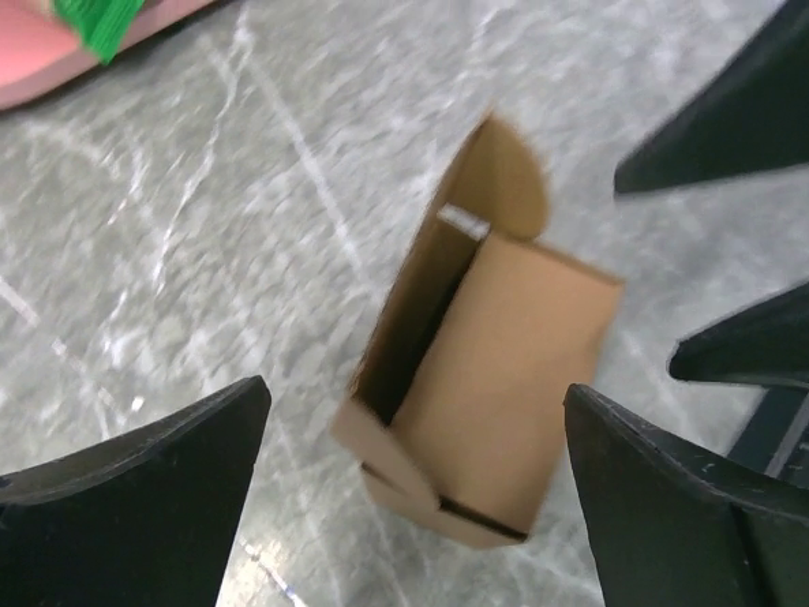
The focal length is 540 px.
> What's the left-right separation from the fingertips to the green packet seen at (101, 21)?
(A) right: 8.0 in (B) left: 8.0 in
(B)
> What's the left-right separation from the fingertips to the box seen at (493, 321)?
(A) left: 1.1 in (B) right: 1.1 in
(B)
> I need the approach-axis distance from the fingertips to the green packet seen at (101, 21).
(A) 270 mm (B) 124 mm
(A)
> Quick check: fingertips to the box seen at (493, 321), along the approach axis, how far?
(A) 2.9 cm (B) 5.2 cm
(B)
